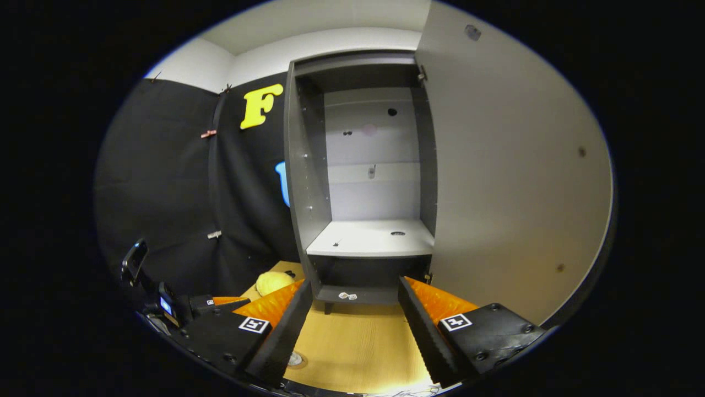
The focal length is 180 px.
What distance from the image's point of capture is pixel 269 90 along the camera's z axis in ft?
2.367

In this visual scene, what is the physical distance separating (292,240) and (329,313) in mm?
464

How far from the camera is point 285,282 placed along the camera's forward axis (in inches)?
20.54

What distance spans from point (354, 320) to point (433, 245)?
36.1cm

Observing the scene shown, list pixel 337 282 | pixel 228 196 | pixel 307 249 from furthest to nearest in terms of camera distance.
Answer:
pixel 228 196 → pixel 337 282 → pixel 307 249

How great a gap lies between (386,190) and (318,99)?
437 mm

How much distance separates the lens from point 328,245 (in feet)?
1.368

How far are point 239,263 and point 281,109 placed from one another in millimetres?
1006

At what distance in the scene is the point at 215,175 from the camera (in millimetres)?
767

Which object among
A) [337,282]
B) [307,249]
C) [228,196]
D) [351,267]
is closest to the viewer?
[307,249]

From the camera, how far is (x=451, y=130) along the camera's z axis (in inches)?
10.36

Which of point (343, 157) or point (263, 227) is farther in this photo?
point (263, 227)

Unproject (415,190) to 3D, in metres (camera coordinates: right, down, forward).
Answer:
(0.204, -0.046, 0.570)

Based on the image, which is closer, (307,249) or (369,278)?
(307,249)

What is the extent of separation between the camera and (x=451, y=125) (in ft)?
0.852

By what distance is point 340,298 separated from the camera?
1.439 ft

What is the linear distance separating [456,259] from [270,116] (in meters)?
1.005

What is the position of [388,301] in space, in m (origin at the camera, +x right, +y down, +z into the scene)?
(0.092, 0.311, 0.411)

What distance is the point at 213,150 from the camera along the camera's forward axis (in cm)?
74.2

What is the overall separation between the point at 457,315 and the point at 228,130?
3.874ft

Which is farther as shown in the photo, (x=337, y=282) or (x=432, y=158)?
(x=337, y=282)

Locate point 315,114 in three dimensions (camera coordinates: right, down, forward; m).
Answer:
(-0.125, -0.322, 0.494)

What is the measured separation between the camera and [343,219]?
0.612 meters
